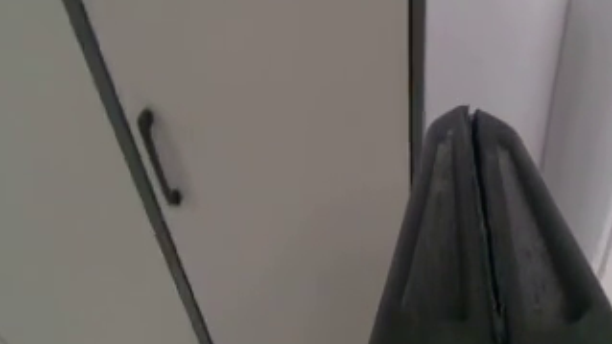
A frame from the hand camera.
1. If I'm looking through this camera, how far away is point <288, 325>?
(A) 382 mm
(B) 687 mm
B
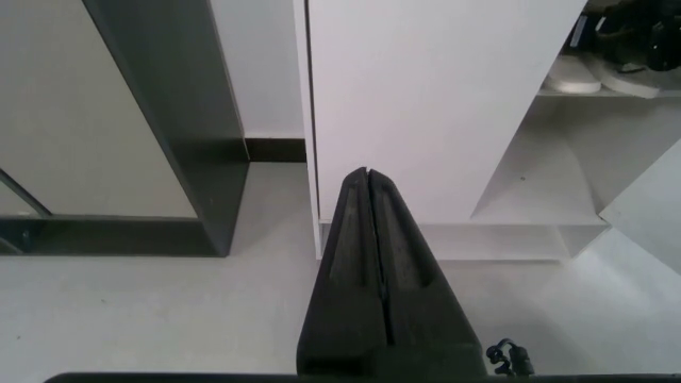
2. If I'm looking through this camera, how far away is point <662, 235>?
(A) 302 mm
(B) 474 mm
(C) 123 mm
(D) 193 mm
B
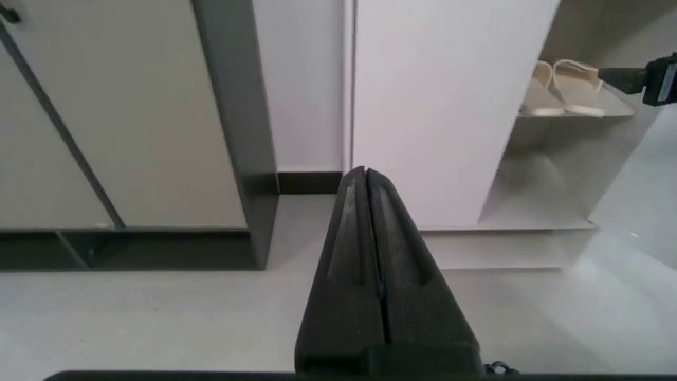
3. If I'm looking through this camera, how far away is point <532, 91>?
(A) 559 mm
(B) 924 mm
A
